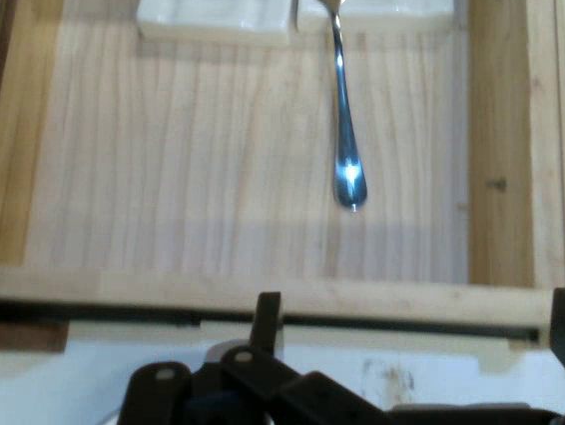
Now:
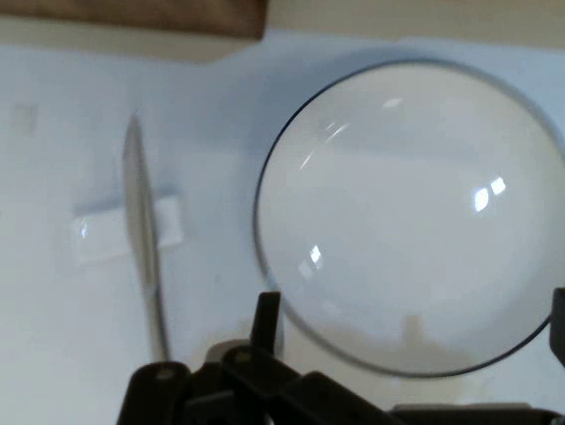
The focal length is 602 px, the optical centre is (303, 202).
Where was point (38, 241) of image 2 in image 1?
out of view
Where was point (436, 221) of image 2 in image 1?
out of view
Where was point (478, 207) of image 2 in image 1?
out of view
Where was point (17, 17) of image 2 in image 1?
out of view
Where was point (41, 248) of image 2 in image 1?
out of view
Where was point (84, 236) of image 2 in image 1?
out of view
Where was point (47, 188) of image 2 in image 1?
out of view
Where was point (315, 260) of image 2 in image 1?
out of view
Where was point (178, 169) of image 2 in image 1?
out of view
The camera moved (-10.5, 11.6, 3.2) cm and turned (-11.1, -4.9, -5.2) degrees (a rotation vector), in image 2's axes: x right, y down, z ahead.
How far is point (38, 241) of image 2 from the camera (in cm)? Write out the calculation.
Same point in image 1: out of view, so can't triangulate
Estimated depth ≈ 40.1 cm
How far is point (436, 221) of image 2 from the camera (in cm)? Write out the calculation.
Same point in image 1: out of view, so can't triangulate
Estimated depth ≈ 36.5 cm
